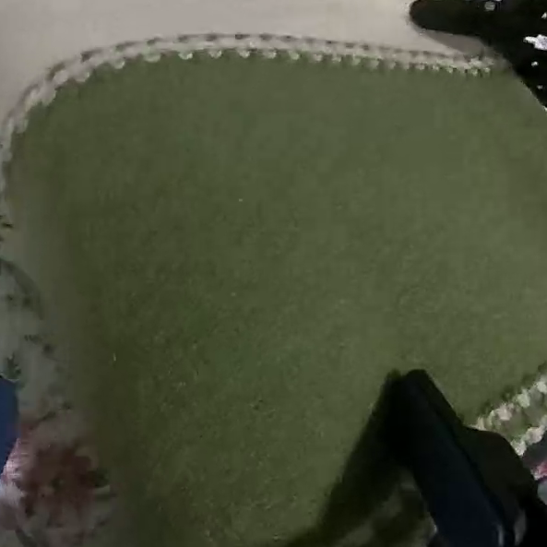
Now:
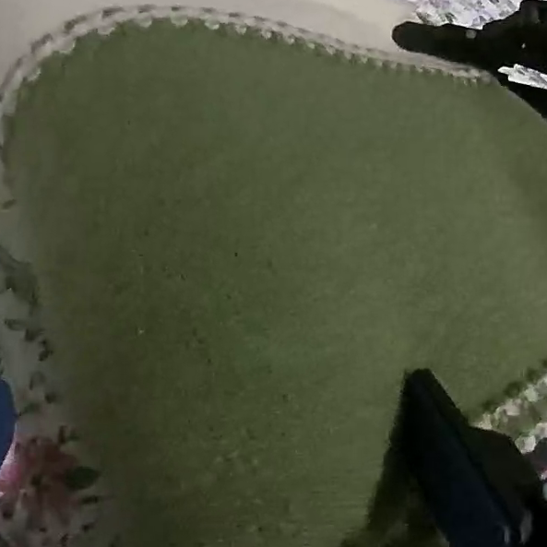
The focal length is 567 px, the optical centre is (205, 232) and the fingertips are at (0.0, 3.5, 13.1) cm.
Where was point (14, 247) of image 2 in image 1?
[27, 269]
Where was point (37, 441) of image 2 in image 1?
[56, 446]
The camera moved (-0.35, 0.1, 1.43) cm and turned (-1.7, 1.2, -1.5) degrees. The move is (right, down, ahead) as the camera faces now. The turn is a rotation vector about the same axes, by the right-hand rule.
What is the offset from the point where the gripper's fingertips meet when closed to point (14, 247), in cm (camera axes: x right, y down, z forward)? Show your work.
Same point in image 1: (27, 269)
Lens distortion: small
With the camera's turn undone = (27, 269) rotated by (1.7, -1.2, 1.5) degrees = (13, 247)
Shift in x = 13 - 14 = -1 px, too small to triangulate
Estimated depth: about 15.7 cm
Right of the camera: about -5.5 cm
Down from the camera: about 0.4 cm
Offset = (right, down, depth) - fingertips = (-5.5, 0.4, 15.7) - (0.0, 3.5, 13.1) = (-5.5, -3.1, 2.6) cm
Would closing now pinch that exact spot? no
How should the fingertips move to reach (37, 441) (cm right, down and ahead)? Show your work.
Same point in image 1: (56, 446)
Lens distortion: large, but it has little effect on this depth
With the camera's turn undone = (56, 446) rotated by (1.7, -1.2, 1.5) degrees = (40, 424)
Shift in y = 424 - 441 = -17 px
Pixels from centre = 424 - 232 = 192 px
Depth = (focal length * move down - pixels from centre * move ahead) / shift = (567 * 0.1 - 192 * 1.43) / (-17) = (56.7 - 274.56) / (-17) = -217.86 / (-17) = 12.8 cm
Right of the camera: about -4.1 cm
Down from the camera: about 5.1 cm
Offset = (right, down, depth) - fingertips = (-4.1, 5.1, 12.8) - (0.0, 3.5, 13.1) = (-4.1, 1.6, -0.3) cm
Would closing now pinch that exact spot? maybe
